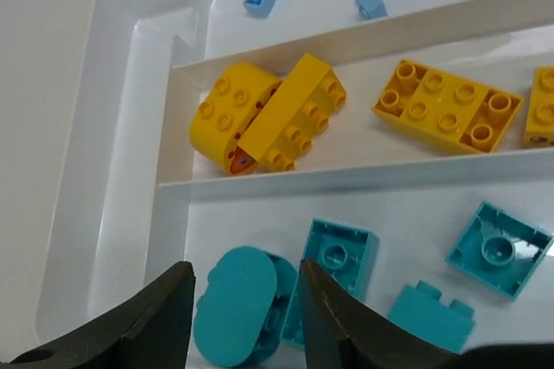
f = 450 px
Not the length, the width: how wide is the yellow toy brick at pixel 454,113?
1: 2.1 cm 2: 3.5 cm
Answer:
2
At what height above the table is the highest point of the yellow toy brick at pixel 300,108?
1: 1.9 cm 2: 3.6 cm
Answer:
2
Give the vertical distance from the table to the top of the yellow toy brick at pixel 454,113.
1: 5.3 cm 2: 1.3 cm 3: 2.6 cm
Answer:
3
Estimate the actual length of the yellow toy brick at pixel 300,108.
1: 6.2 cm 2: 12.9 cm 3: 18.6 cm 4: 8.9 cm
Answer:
1
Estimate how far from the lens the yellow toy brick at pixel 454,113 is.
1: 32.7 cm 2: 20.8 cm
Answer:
2
